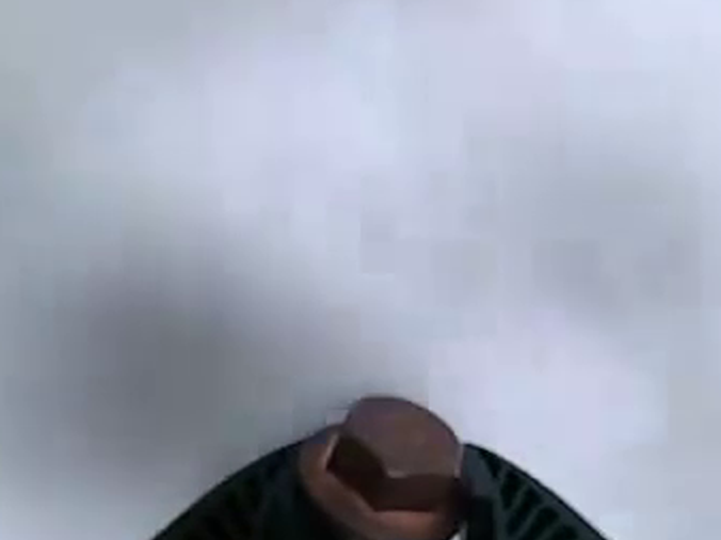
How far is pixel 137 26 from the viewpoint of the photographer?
0.116 m

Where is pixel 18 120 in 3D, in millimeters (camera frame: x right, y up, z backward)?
(-41, 18, -123)

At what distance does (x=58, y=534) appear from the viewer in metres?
0.151

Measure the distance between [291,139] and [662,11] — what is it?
0.149 ft

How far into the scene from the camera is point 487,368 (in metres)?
0.131

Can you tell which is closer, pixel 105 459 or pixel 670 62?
pixel 670 62

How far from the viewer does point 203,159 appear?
0.122 m

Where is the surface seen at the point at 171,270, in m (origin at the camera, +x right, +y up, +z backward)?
(-0.025, 0.000, -0.129)

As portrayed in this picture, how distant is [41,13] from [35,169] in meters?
0.019

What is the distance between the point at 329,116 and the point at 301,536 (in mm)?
51

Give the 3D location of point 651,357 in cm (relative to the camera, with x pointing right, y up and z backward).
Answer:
(3.9, -1.2, -12.8)

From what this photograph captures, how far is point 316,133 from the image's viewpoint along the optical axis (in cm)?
11.9

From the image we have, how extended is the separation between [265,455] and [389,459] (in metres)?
0.021

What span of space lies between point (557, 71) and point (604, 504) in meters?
0.065

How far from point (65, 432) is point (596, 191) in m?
0.083

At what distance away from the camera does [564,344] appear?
0.128 m

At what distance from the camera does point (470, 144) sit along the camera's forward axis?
11.8 cm

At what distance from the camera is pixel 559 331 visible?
0.418 ft

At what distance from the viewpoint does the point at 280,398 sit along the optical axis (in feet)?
0.446
